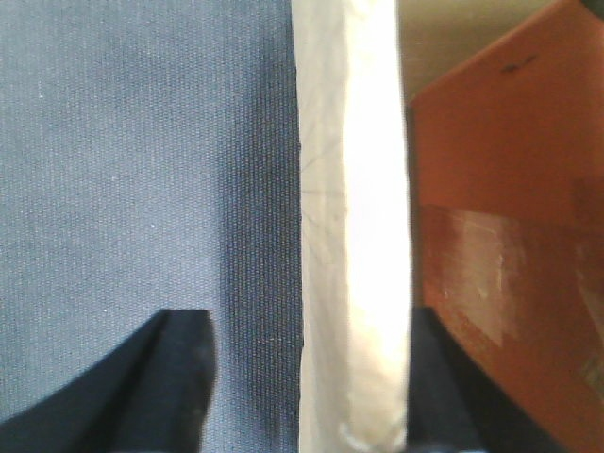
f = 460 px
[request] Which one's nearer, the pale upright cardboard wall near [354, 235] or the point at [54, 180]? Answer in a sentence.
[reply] In the depth comparison of the pale upright cardboard wall near [354, 235] and the point at [54, 180], the closer one is the pale upright cardboard wall near [354, 235].
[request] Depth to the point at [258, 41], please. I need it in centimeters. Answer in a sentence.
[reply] In this image, the depth of the point at [258, 41] is roughly 24.5 cm.
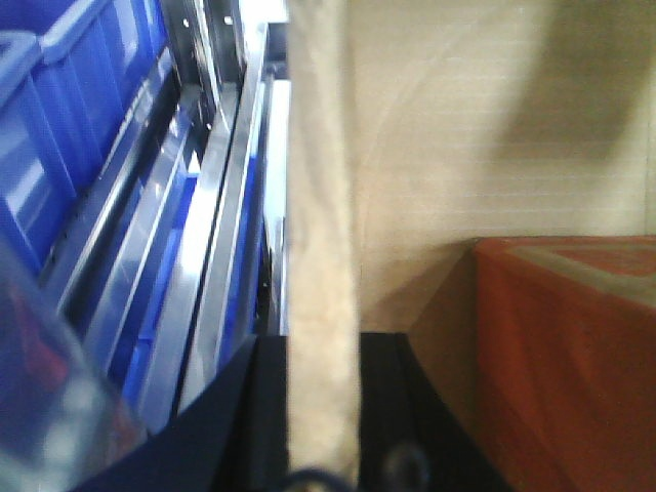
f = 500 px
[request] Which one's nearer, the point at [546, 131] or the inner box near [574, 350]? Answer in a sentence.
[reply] In the depth comparison of the point at [546, 131] and the inner box near [574, 350], the closer one is the inner box near [574, 350].
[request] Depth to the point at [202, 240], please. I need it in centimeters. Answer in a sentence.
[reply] In this image, the depth of the point at [202, 240] is roughly 52.3 cm.
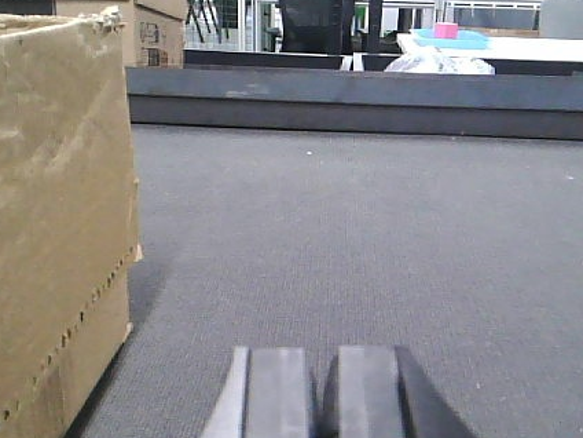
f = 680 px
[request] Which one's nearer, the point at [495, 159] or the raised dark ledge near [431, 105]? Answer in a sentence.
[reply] In the depth comparison of the point at [495, 159] and the raised dark ledge near [431, 105], the closer one is the point at [495, 159].
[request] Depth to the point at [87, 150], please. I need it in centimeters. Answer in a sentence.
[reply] In this image, the depth of the point at [87, 150] is roughly 32.2 cm.
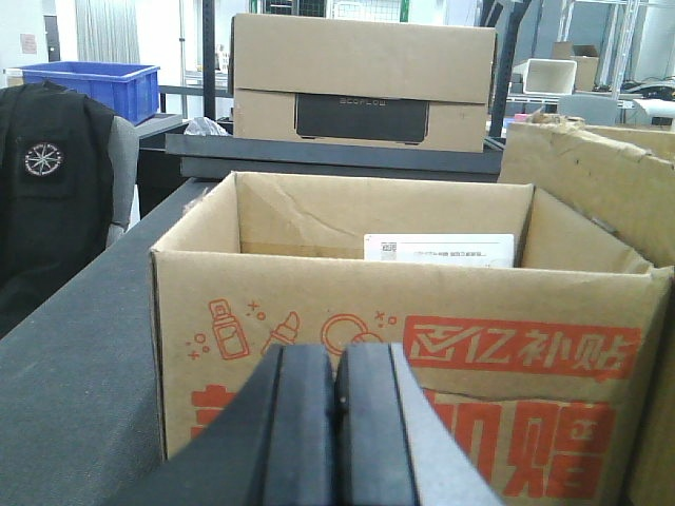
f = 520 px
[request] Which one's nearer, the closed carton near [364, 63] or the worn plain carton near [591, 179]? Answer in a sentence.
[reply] In the depth comparison of the closed carton near [364, 63] and the worn plain carton near [591, 179], the closer one is the worn plain carton.
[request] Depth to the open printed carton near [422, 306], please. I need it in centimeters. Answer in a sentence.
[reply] In this image, the depth of the open printed carton near [422, 306] is roughly 20.6 cm.
